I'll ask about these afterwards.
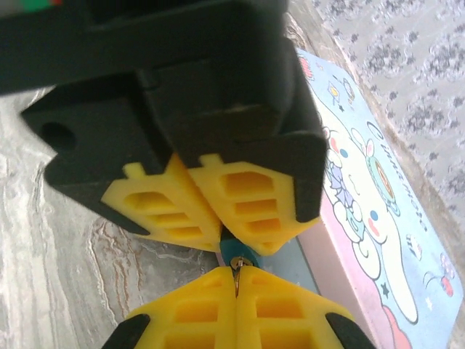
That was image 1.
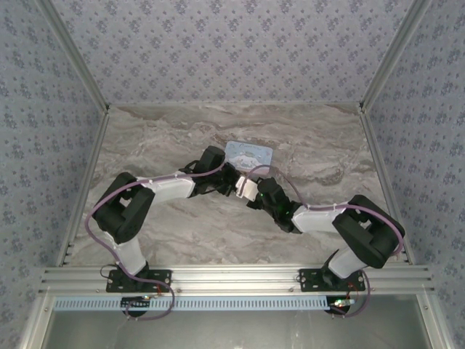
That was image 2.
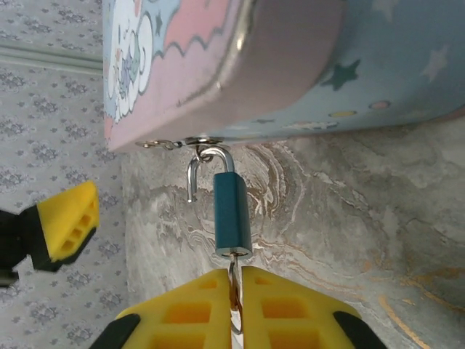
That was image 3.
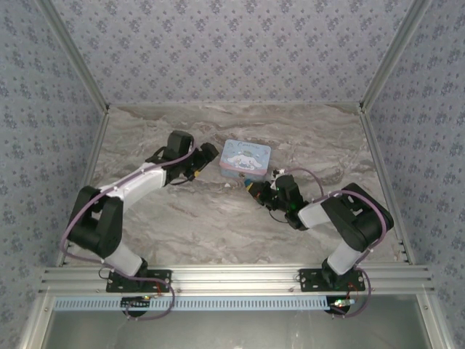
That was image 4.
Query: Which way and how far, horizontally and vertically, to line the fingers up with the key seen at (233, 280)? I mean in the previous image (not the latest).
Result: 1 millimeter left / 8 millimeters up
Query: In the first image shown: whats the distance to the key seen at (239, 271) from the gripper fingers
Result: 9 millimeters
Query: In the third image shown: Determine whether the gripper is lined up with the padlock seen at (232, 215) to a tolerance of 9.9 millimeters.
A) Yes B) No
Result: B)
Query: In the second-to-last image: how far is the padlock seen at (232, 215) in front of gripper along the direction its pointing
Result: 5 millimeters
